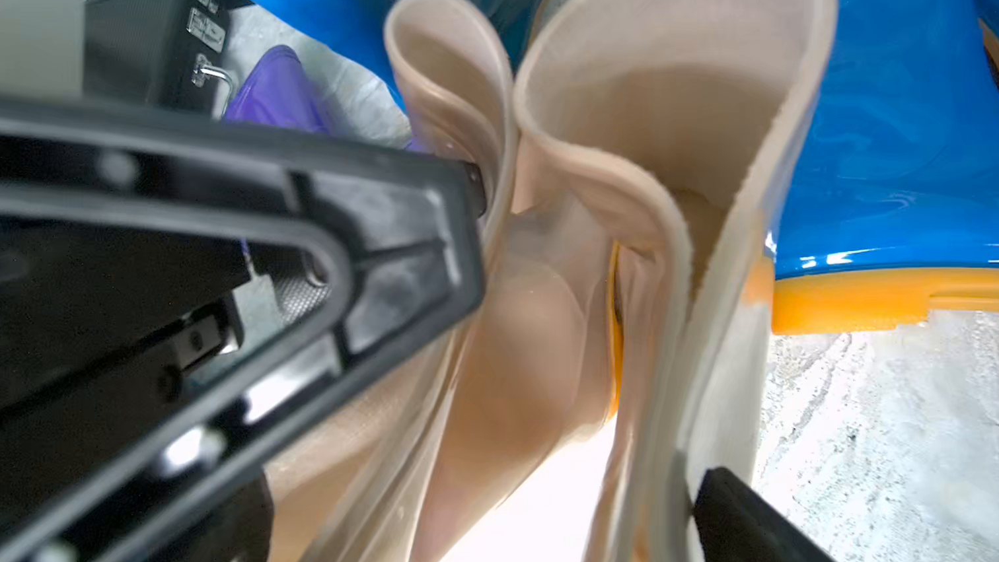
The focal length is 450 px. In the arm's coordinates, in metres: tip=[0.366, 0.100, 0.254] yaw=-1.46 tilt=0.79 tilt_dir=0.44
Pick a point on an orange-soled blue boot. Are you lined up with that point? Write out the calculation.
Orange-soled blue boot: at (942, 208)
Where the gripper would land if lowered straight down: (584, 411)
Offset right in the picture: about 0.188 m
Offset up in the picture: about 0.100 m
Picture right, in the arm's axes = (cos(yaw), sin(yaw)) = (cos(-1.46), sin(-1.46)) = (0.111, -0.994)
Picture up, in the arm's axes = (-sin(yaw), cos(yaw)) = (0.994, 0.111)
Move = offset right * picture right + offset up * picture up = 0.188 * (0.111, -0.994) + 0.100 * (0.994, 0.111) = (0.120, -0.176) m
Goal = tip + move = (0.366, 0.100) + (0.120, -0.176) = (0.486, -0.076) m
Distance to move = sqrt(0.120^2 + (-0.176)^2) = 0.213 m
Lined up (within 0.02 m)? 0.213 >= 0.02, so no
